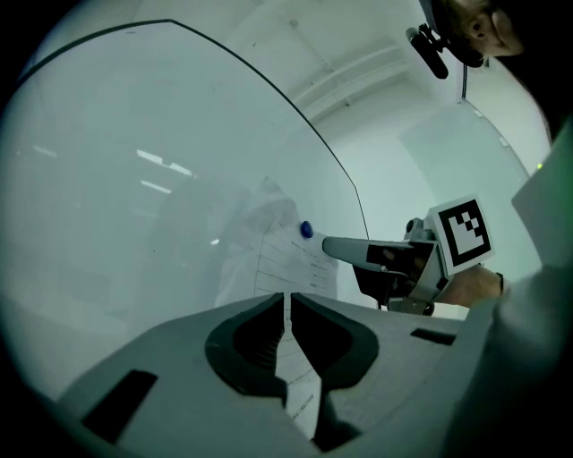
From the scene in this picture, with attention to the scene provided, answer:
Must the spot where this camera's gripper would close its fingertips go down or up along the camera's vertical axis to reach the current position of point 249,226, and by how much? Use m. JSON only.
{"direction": "up", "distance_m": 0.055}

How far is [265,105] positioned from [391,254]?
14.63 inches

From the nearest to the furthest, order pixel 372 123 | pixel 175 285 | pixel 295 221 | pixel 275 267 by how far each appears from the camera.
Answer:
1. pixel 175 285
2. pixel 275 267
3. pixel 295 221
4. pixel 372 123

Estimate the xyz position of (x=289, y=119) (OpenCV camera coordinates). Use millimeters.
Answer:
(6, -310, 323)

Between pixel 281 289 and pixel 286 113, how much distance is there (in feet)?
1.459

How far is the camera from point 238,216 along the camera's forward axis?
136 millimetres

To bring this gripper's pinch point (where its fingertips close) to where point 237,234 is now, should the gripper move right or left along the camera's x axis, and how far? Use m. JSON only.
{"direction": "left", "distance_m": 0.057}

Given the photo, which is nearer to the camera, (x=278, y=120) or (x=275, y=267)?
(x=275, y=267)

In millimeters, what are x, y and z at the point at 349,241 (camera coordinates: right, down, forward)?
(75, 15, 154)

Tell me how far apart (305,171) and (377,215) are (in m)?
1.147

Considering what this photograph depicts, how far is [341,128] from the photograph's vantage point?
162.1 cm

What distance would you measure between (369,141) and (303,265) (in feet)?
5.955

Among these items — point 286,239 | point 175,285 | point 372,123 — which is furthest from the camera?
point 372,123

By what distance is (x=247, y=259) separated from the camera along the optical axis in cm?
12.8

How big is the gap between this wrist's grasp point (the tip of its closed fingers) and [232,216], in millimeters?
93

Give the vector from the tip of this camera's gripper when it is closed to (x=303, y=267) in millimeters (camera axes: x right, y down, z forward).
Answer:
(16, 3, 82)

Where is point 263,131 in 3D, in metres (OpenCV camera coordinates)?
(-0.043, -0.176, 0.212)

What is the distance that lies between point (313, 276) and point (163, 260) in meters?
0.191

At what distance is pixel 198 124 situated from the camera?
11.7 centimetres

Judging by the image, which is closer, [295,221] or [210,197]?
[210,197]

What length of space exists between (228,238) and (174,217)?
0.050 m

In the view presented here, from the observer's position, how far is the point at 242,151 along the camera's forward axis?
162 mm

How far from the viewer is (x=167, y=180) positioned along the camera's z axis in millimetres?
89

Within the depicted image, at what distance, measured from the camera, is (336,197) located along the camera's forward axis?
1.397ft

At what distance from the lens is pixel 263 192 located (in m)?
0.173

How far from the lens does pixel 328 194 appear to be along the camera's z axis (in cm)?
37.0
